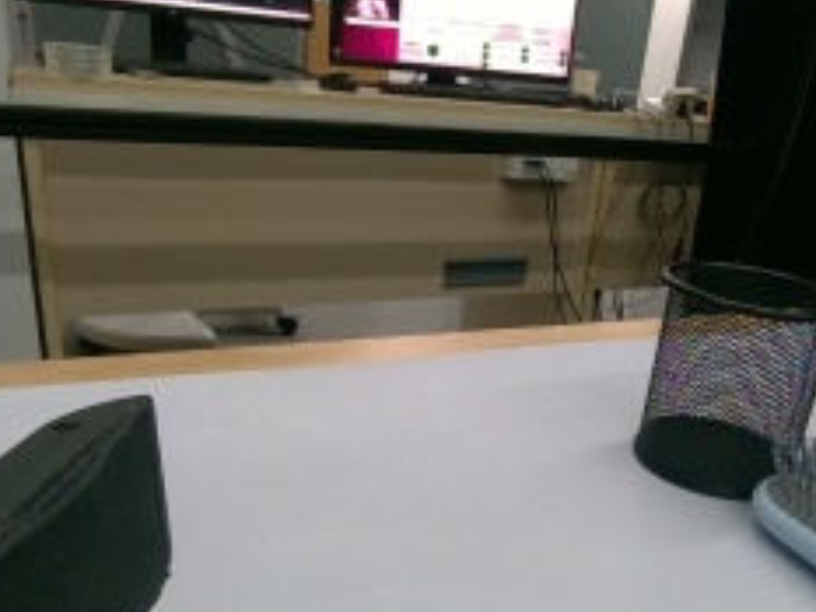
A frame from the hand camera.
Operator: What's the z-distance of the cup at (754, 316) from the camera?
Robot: Roughly 0.333 m from the viewpoint.
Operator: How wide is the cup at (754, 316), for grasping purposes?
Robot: That'd be about 0.073 m.
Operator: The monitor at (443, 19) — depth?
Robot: Approximately 1.775 m.
